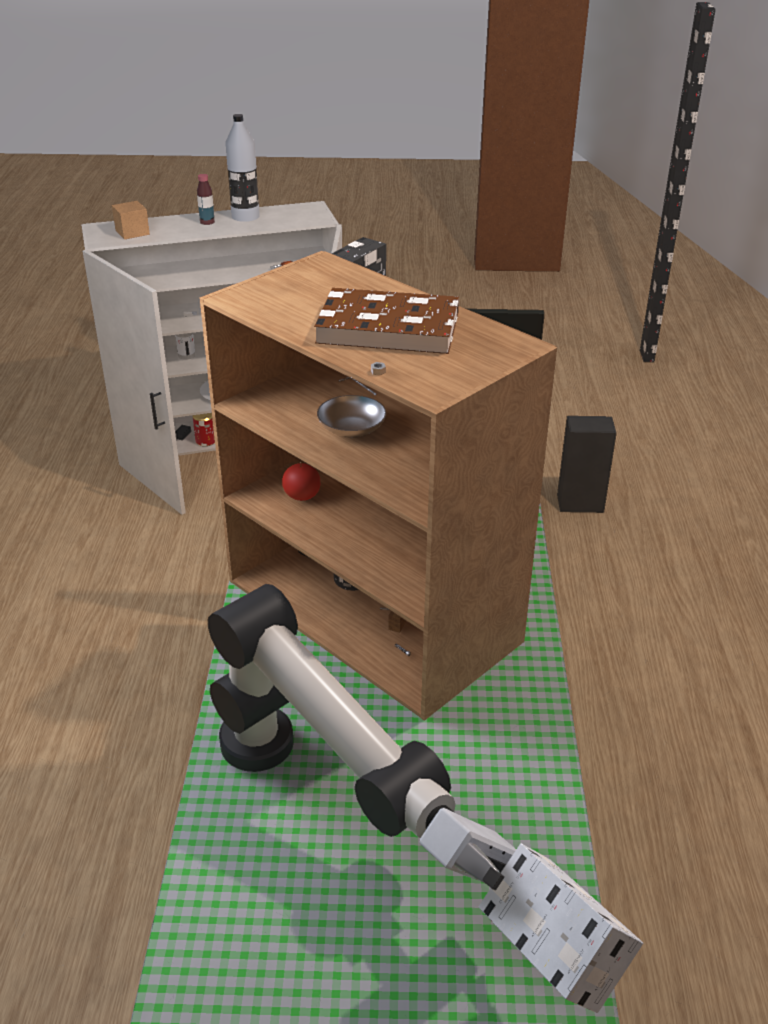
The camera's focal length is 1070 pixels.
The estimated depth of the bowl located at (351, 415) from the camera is 1.8 metres.
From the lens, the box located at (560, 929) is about 1.2 metres away.
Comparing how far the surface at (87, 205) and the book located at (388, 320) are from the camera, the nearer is the book located at (388, 320).
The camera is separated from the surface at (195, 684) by 2.8 metres.
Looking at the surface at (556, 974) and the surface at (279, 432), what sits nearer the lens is the surface at (556, 974).
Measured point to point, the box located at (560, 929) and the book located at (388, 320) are 0.9 metres apart.
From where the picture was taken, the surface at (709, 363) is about 4.2 metres away.
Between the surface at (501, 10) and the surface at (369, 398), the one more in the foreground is the surface at (369, 398).
